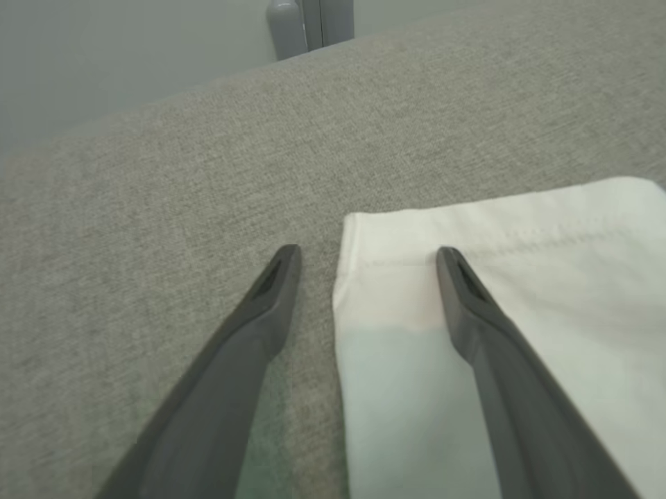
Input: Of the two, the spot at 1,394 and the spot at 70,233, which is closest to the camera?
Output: The spot at 1,394.
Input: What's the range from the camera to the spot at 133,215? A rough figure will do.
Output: 125 mm.
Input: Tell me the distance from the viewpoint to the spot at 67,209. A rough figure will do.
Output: 130 mm.
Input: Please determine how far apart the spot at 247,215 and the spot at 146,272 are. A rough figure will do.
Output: 36 mm.
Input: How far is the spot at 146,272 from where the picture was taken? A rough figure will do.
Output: 112 mm.
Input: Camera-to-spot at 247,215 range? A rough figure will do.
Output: 120 mm.
